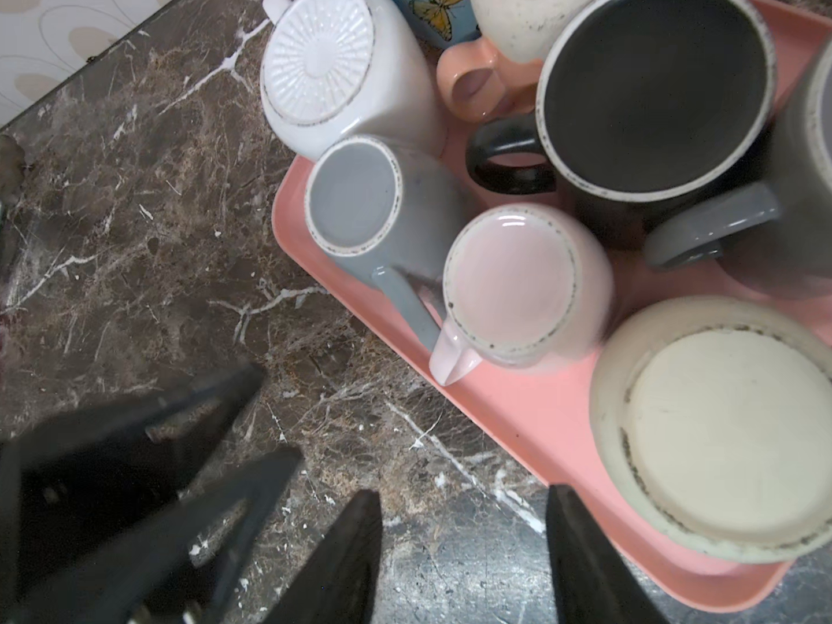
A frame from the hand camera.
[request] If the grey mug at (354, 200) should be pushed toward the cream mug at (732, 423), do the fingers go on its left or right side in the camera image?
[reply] left
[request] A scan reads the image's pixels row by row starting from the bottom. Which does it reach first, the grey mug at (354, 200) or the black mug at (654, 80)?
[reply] the grey mug
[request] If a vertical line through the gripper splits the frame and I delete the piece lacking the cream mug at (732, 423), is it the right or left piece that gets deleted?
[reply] left
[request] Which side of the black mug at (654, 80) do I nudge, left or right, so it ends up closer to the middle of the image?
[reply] right
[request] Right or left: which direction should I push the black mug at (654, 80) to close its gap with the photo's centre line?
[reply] left
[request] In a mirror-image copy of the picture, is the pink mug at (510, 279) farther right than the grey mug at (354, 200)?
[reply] no
